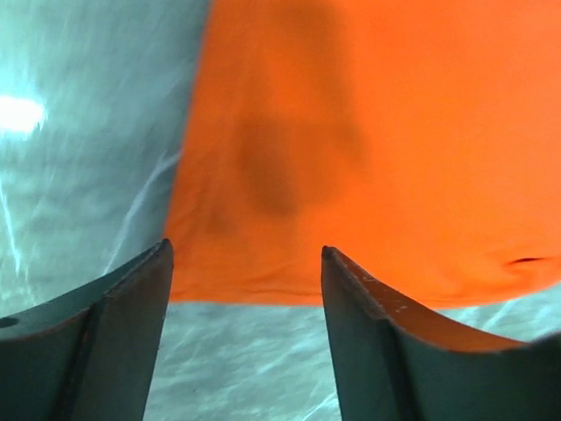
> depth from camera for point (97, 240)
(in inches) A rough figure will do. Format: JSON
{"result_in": 6}
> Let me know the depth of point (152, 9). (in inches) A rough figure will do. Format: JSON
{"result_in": 5}
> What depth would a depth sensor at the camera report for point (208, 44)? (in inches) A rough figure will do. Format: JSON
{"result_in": 6}
